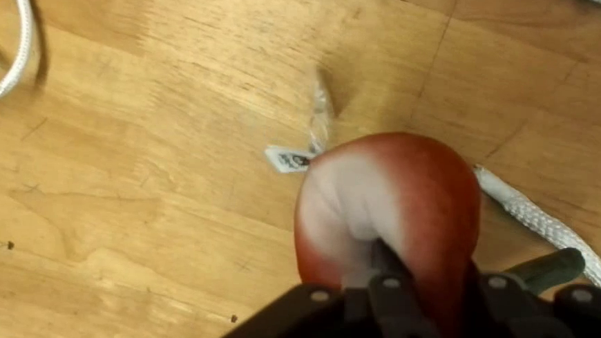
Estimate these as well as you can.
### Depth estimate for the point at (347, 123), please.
30.2 cm

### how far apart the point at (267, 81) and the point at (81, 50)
11.1 cm

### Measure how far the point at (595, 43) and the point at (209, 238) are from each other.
25.5 cm

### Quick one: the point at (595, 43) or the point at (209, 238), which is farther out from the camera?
the point at (209, 238)

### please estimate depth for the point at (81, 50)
30.9 cm

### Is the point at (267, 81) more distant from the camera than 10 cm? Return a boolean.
true

